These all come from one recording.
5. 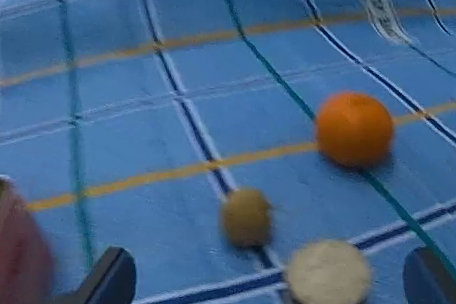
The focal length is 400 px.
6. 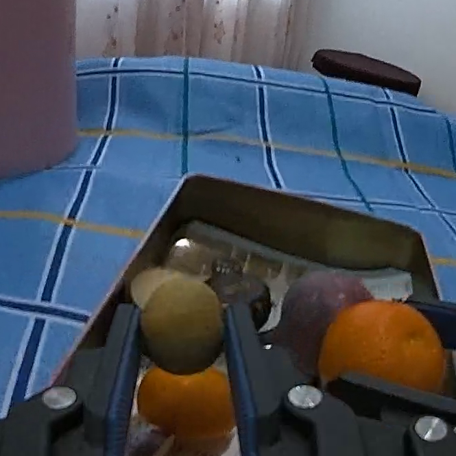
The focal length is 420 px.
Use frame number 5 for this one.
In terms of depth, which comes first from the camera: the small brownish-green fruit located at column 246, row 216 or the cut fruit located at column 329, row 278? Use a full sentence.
Of the small brownish-green fruit located at column 246, row 216 and the cut fruit located at column 329, row 278, the shallower in depth is the cut fruit.

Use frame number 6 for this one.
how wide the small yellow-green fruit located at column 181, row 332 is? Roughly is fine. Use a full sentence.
The small yellow-green fruit located at column 181, row 332 has a width of 23 mm.

